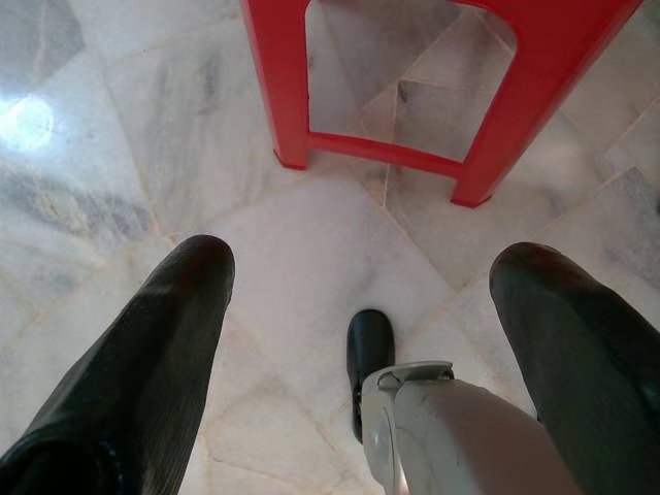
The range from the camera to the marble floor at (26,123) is 693 millimeters.
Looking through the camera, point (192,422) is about 76 millimeters away.
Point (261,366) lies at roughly 633 millimeters from the camera.
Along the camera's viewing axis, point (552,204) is 634 millimeters out.
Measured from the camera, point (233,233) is 653 millimeters away.
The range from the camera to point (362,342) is 603 millimeters.
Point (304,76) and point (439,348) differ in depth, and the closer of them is point (304,76).
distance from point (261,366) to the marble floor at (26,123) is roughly 566 millimeters
